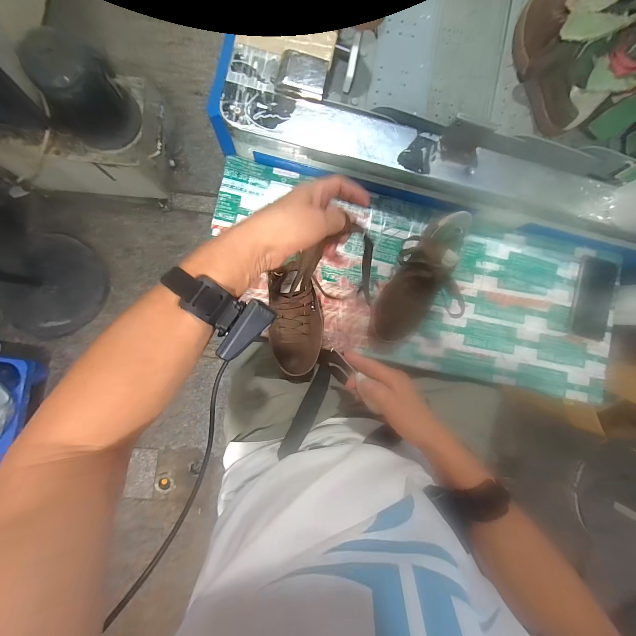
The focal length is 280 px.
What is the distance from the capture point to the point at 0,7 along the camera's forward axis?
3.114 feet

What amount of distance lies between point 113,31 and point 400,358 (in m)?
1.788

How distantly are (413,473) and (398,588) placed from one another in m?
0.177

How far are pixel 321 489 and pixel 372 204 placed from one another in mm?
485

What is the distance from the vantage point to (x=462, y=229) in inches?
18.36

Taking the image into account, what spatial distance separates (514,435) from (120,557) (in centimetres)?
188.5

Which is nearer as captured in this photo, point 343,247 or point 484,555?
point 484,555

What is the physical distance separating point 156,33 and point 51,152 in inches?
29.97

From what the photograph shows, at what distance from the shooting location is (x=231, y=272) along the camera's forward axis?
0.272 meters

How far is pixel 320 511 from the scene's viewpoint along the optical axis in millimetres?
316

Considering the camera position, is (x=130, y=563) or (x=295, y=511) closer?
(x=295, y=511)

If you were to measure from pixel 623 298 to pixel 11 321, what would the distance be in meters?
1.918

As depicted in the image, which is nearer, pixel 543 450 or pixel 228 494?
pixel 228 494

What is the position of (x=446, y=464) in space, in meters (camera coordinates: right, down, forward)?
(0.159, 0.182, 0.347)

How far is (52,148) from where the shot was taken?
890mm

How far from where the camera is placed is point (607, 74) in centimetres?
43.7

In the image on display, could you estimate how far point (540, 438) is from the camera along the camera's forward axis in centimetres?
145.1

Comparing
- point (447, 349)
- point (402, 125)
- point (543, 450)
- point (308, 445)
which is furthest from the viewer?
point (543, 450)

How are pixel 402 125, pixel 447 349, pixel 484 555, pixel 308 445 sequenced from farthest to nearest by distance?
pixel 447 349 > pixel 402 125 > pixel 308 445 > pixel 484 555

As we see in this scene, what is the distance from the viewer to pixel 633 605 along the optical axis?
125.8 centimetres

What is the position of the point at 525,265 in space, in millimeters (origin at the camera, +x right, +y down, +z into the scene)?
(423, -107, 571)

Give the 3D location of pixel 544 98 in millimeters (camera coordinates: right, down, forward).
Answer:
(406, -393, 503)

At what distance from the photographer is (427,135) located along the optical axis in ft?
1.565
